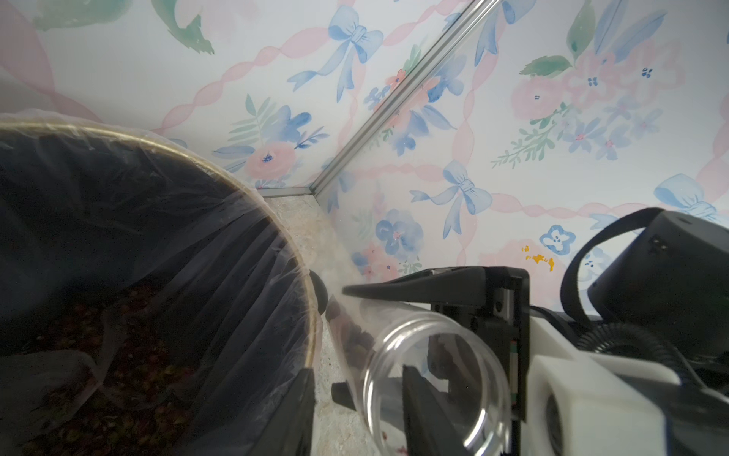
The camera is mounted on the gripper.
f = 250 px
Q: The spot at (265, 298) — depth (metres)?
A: 0.232 metres.
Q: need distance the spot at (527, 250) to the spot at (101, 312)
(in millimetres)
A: 759 millimetres.
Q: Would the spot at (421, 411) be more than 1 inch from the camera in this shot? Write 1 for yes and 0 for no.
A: 1
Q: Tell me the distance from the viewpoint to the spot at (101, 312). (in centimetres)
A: 28.6 centimetres.
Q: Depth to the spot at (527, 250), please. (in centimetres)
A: 60.3 centimetres.
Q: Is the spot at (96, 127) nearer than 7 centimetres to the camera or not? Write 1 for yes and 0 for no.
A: 0
